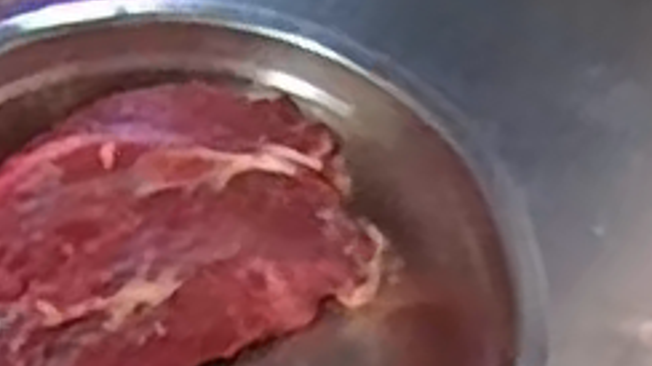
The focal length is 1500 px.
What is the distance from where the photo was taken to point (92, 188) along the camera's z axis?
54.7cm

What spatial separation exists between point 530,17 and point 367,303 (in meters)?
0.18

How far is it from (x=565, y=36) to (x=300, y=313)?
0.20 m

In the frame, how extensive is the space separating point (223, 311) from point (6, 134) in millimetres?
115

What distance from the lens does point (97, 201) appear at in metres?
0.55

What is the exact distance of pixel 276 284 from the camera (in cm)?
55.6

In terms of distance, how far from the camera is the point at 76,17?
1.933 ft

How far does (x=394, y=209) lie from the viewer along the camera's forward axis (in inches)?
23.37

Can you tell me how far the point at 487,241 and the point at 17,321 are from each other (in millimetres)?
172

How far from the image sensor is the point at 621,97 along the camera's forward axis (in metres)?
0.67

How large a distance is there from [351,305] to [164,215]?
86mm

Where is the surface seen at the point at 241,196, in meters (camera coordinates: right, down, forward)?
(-0.032, 0.005, 0.566)

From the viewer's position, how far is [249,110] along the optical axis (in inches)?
22.44

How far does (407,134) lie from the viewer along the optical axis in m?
0.60

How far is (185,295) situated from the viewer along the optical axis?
0.55 m

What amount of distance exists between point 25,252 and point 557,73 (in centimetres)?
26.5

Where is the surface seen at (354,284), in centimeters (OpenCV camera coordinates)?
(1.1, 3.9, 57.5)

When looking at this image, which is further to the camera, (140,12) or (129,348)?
(140,12)

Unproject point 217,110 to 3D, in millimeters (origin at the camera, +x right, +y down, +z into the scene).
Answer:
(-41, -27, 567)

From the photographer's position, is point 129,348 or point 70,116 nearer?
point 129,348
